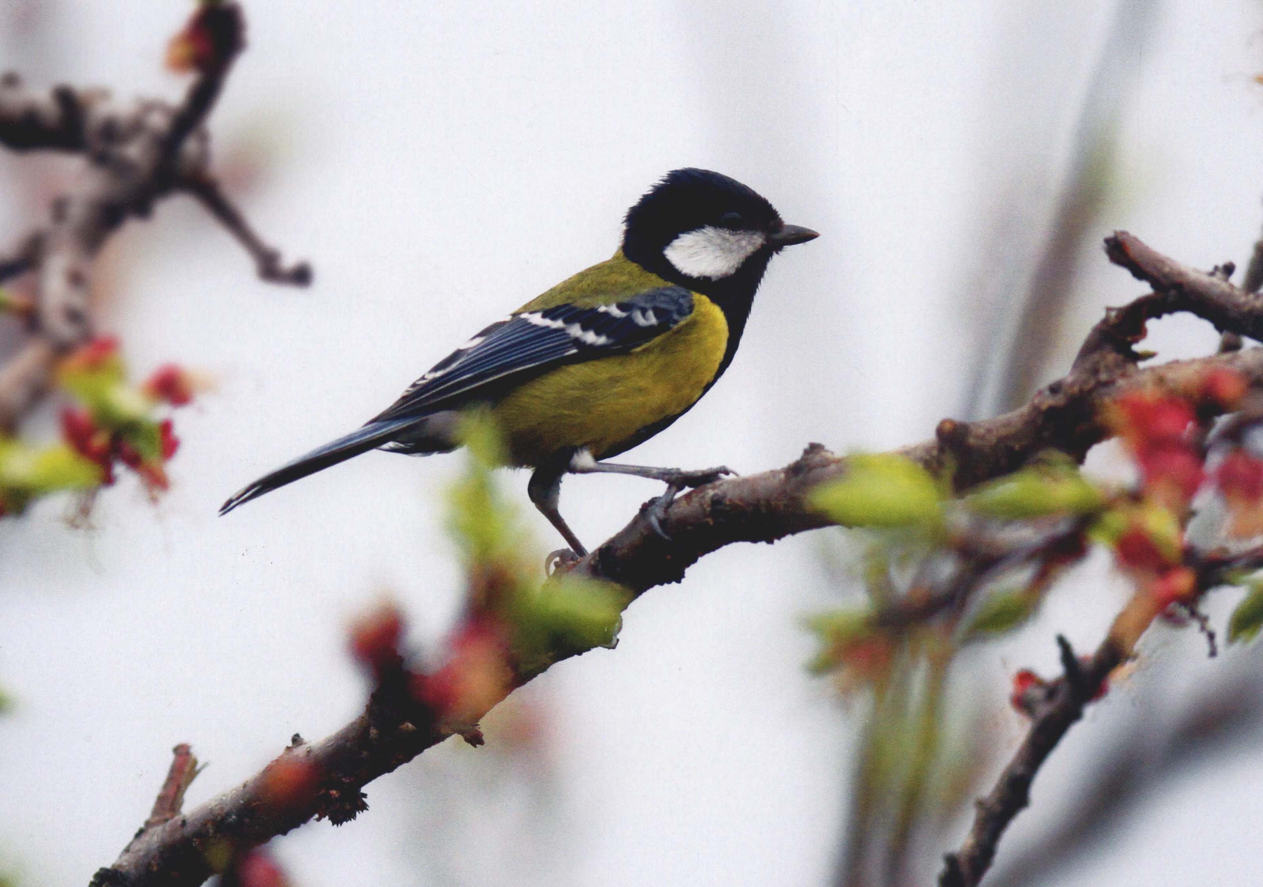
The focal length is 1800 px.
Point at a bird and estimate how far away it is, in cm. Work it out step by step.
Location: (594, 350)
Edges: (220, 512), (806, 229)
Span in pixels = √((806 − 220)² + (512 − 229)²) = 651 px
Actual span ≈ 12.4 cm
Depth = focal length × actual span ÷ span in pixels = 1800 × 12.4 ÷ 651 = 34.3 cm
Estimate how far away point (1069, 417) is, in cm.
21.2
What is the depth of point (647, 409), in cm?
33.8
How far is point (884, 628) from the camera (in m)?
0.185
